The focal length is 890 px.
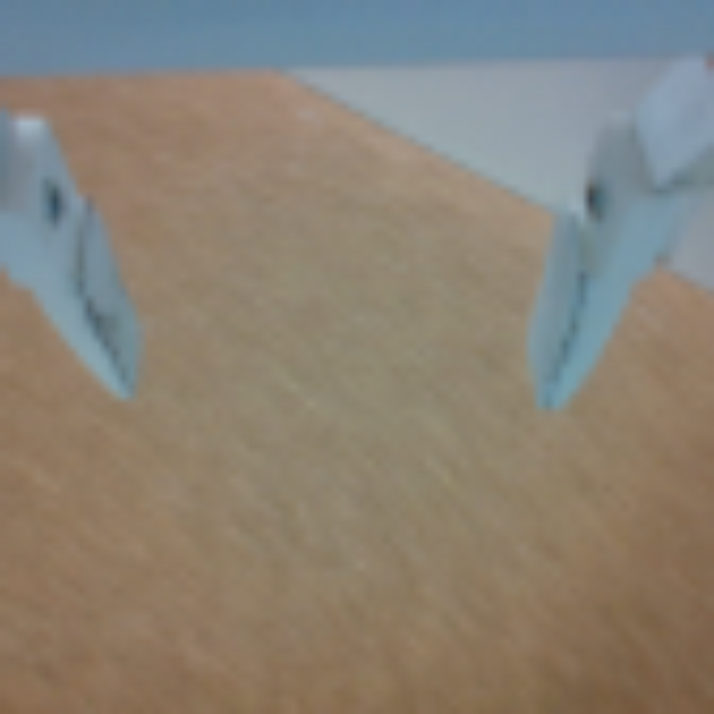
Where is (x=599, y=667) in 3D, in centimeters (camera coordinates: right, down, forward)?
(9.0, 11.9, 34.6)

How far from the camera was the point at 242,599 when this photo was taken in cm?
33.5

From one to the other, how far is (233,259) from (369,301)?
66 millimetres

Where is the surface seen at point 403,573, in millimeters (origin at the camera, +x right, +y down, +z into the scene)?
(15, 85, 350)

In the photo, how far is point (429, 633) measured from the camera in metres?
0.340

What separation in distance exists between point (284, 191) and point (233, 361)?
0.334 feet

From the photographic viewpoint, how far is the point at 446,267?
1.411 ft

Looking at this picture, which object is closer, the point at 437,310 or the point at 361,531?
the point at 361,531

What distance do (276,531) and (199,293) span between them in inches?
4.59

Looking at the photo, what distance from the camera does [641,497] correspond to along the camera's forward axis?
384 millimetres

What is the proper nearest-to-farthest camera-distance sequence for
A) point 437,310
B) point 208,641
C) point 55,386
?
point 208,641
point 55,386
point 437,310

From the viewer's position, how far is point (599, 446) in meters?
0.393

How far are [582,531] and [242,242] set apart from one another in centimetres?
20.0

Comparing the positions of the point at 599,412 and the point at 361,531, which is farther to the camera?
the point at 599,412

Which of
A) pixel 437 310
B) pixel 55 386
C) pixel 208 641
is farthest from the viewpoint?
pixel 437 310

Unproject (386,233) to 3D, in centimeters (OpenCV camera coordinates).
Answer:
(1.0, -6.1, 43.6)

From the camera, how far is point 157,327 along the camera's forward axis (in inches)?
15.32

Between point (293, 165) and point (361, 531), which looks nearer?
point (361, 531)

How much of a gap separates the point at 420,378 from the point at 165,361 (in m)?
0.111

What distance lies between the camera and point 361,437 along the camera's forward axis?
376mm

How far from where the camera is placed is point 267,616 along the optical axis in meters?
0.333

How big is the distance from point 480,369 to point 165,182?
0.578 feet

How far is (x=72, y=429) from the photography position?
14.18 inches
